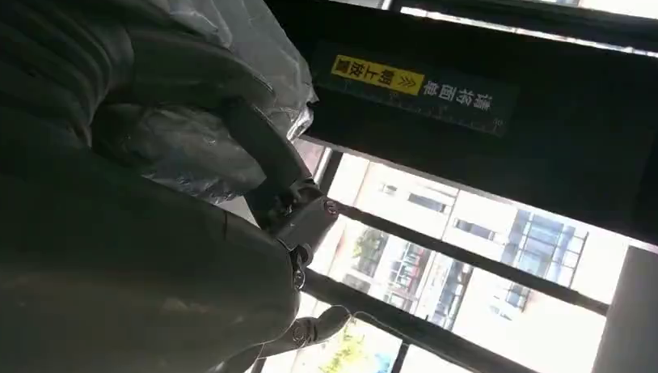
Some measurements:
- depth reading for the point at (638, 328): 200 centimeters
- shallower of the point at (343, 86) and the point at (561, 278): The point at (343, 86)
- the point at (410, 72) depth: 33 centimeters
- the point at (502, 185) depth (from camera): 30 centimeters
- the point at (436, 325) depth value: 243 centimeters
